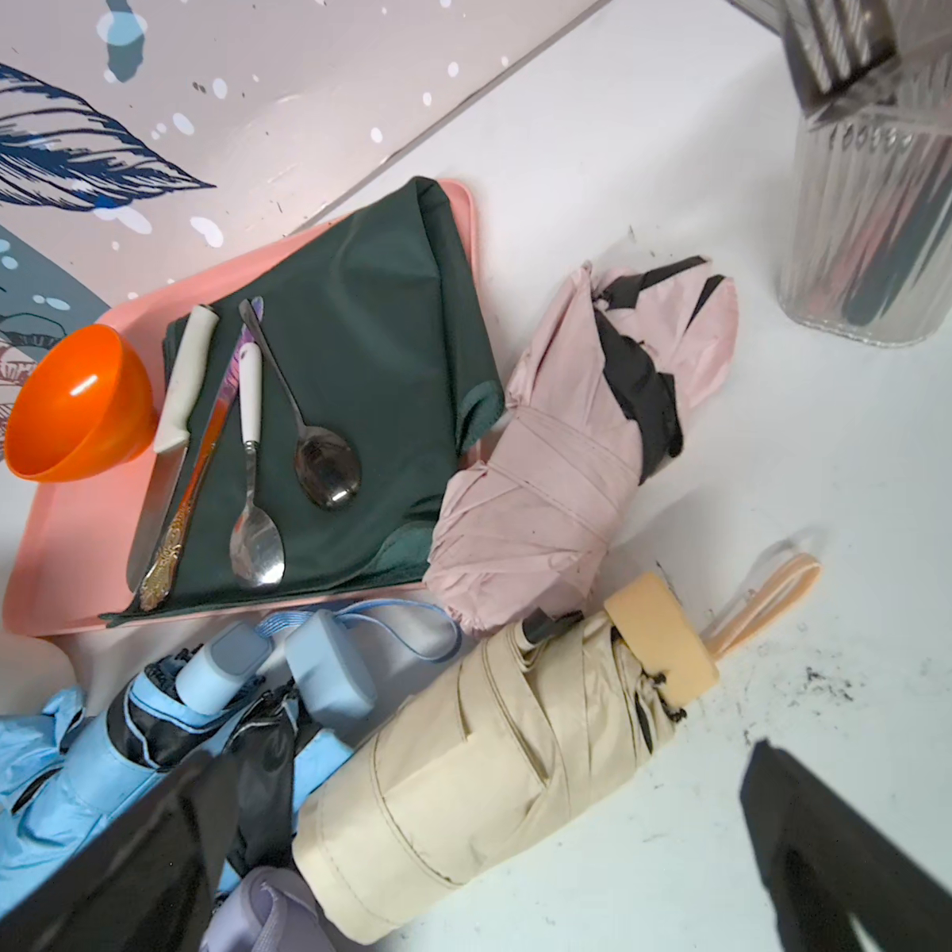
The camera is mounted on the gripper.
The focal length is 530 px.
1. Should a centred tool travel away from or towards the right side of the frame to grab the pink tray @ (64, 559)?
away from
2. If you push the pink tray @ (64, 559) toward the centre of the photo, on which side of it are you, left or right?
left
